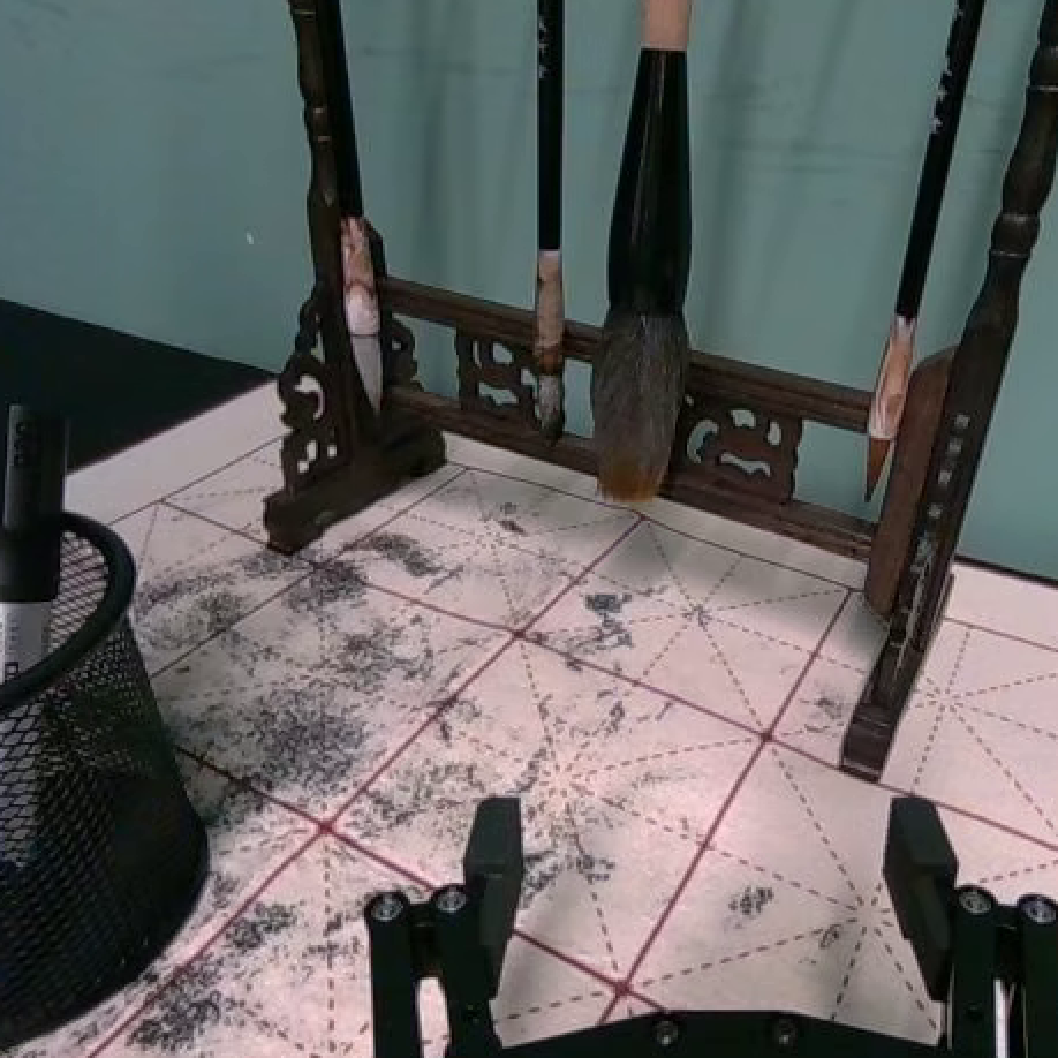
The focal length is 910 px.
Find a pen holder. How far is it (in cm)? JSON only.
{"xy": [65, 828], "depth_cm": 19.4}
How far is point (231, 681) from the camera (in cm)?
31.2
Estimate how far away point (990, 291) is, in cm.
24.9
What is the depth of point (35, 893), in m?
0.19
